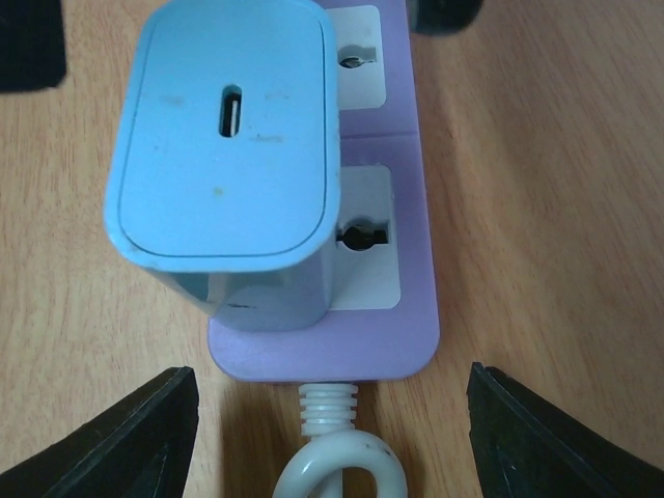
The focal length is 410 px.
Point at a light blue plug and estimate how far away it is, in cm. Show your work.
Position in the image: (222, 192)
Opposite edges: (112, 164), (339, 164)
Apparent size = 339 - 112 = 227 px
Real size ≈ 2.7 cm
Distance = focal length × real size / apparent size = 410 × 2.7 / 227 = 4.9 cm
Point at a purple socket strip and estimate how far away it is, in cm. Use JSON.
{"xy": [377, 344], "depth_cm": 8.3}
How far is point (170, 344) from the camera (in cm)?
11.6
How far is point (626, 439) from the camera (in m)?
0.10
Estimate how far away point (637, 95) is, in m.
0.13
